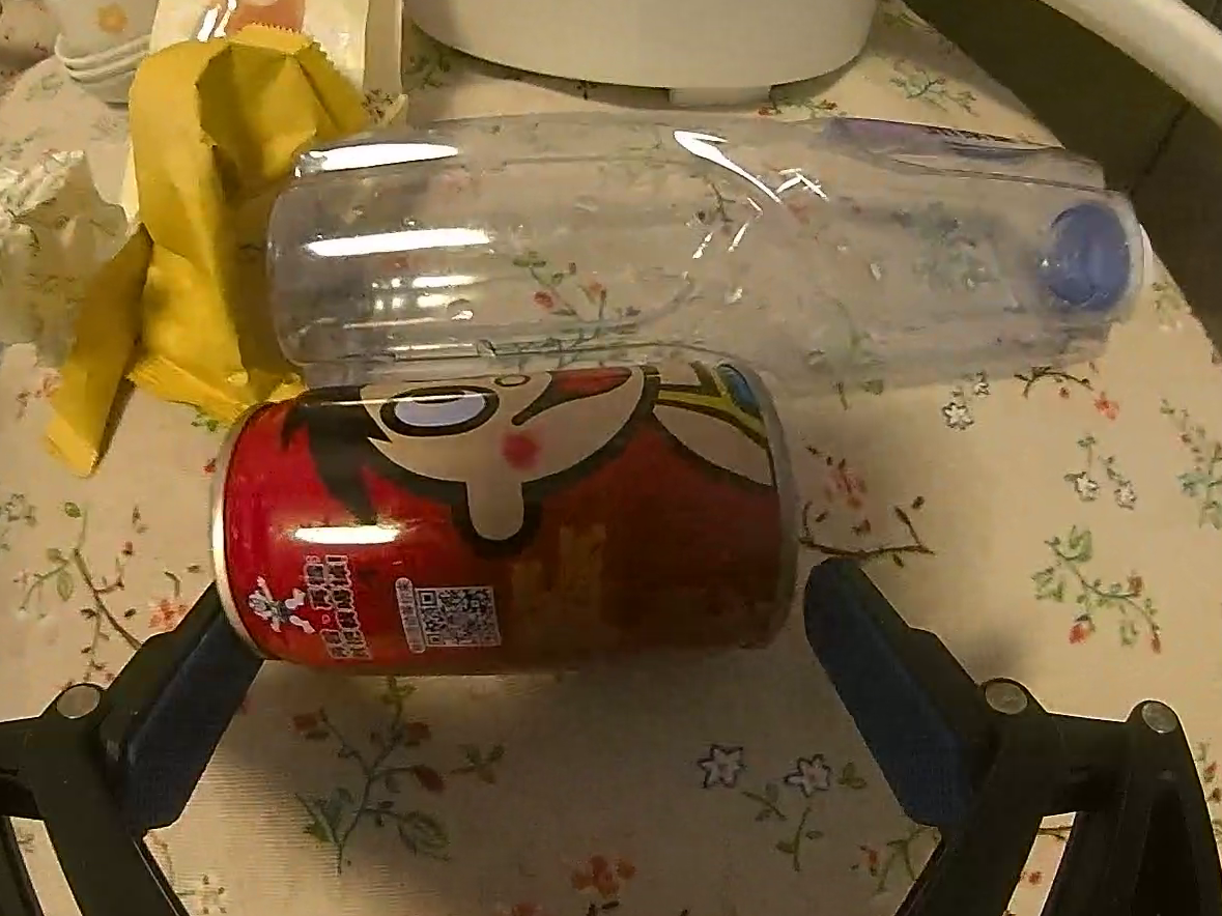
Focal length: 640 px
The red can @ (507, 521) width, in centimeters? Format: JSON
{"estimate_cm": 4.5}
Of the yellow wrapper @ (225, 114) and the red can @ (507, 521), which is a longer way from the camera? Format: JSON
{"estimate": "yellow wrapper"}
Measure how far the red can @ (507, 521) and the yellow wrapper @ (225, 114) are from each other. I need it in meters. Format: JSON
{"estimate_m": 0.104}
